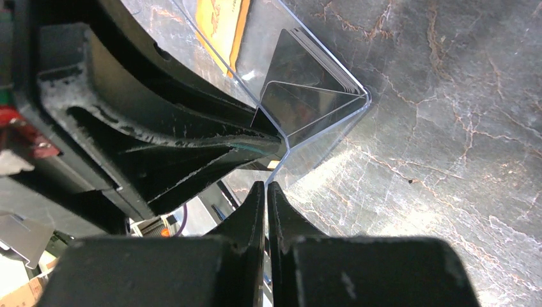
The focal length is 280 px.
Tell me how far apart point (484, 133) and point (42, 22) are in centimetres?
15.3

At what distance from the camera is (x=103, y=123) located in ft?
0.26

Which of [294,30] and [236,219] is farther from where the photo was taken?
[294,30]

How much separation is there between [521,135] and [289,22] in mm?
129

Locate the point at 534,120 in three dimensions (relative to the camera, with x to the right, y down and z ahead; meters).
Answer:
(0.095, -0.012, 0.099)

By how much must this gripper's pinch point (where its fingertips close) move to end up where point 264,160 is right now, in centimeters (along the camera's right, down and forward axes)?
(-0.2, -1.3, 2.6)

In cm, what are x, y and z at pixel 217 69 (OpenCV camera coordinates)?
(-5.0, -8.2, 26.4)

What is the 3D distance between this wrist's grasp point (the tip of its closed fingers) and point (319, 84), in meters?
0.06

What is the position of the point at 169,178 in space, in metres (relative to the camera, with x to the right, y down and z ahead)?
(-0.047, 0.011, 0.129)

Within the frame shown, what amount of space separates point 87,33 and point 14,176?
0.04 m

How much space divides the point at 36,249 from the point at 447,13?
0.93m

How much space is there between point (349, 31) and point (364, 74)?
0.076ft

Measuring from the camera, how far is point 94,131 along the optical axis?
0.241 feet

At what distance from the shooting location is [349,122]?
16.2 centimetres

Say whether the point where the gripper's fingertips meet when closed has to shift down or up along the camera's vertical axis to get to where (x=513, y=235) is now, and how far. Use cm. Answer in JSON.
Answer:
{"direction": "down", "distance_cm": 1.9}

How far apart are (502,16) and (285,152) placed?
11.4cm

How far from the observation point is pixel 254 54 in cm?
20.9

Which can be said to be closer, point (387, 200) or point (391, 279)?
point (391, 279)

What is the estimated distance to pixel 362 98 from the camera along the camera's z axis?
0.482 ft

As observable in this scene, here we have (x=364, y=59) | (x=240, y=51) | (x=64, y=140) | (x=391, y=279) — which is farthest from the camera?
(x=240, y=51)

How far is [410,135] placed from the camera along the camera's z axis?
0.14 metres

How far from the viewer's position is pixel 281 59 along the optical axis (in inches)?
6.91

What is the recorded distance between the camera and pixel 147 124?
8.3cm

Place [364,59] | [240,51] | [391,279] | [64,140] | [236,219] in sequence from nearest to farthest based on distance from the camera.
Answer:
[391,279] → [64,140] → [236,219] → [364,59] → [240,51]

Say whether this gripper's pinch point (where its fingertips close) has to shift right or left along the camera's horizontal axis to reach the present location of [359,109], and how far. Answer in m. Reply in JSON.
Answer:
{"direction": "right", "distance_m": 0.050}

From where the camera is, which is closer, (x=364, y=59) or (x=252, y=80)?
(x=364, y=59)

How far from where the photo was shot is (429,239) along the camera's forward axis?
0.03 meters
